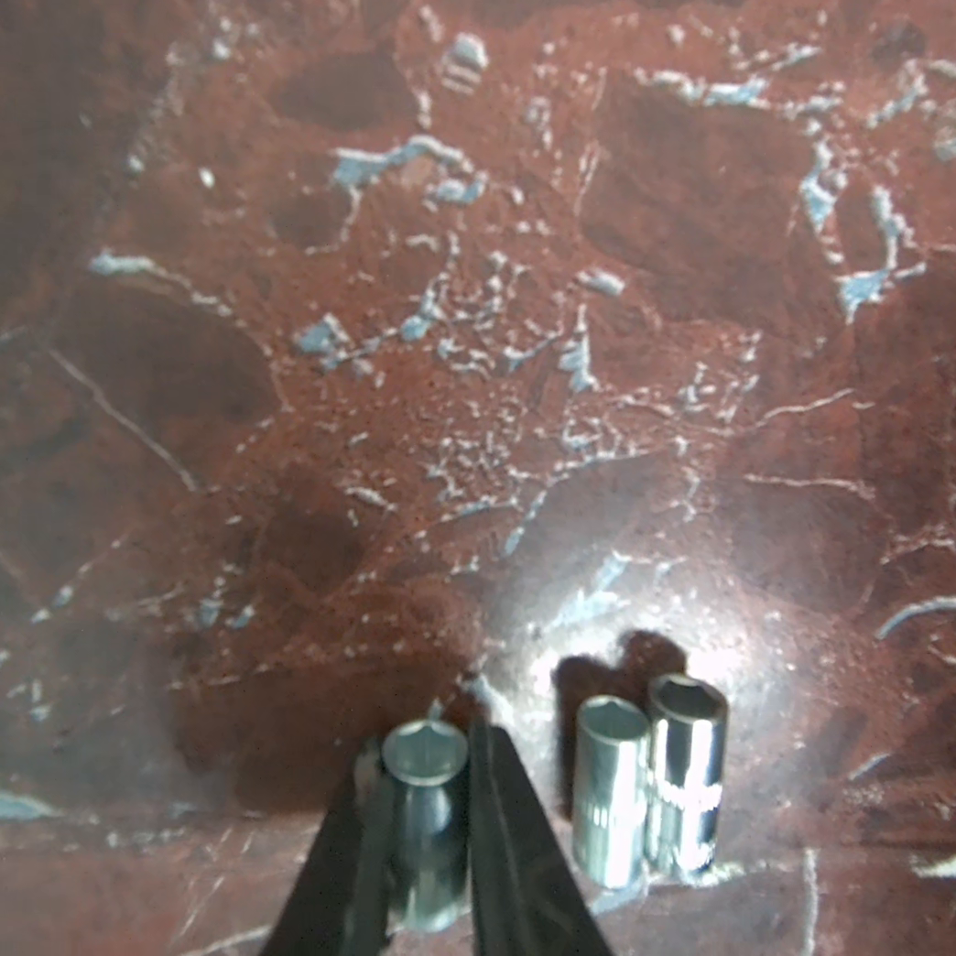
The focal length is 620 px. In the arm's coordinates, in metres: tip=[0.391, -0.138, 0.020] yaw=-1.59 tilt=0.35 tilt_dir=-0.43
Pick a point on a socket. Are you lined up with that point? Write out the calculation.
Socket: at (423, 828)
Where the gripper would land: (432, 753)
Gap right in the image: about -0.003 m
Gap up in the image: about -0.005 m
Image right, in the arm's axes = (cos(yaw), sin(yaw)) = (cos(-1.59), sin(-1.59)) = (-0.019, -1.000)
Image up, in the arm's axes = (-sin(yaw), cos(yaw)) = (1.000, -0.019)
Move = gap right * image right + gap up * image up = -0.003 * (-0.019, -1.000) + (-0.005) * (1.000, -0.019) = (-0.005, 0.003) m
New position = tip + move = (0.391, -0.138) + (-0.005, 0.003) = (0.386, -0.135) m
Distance to move = sqrt((-0.005)^2 + 0.003^2) = 0.006 m
Lined up (within 0.02 m)? 0.006 < 0.02, so yes
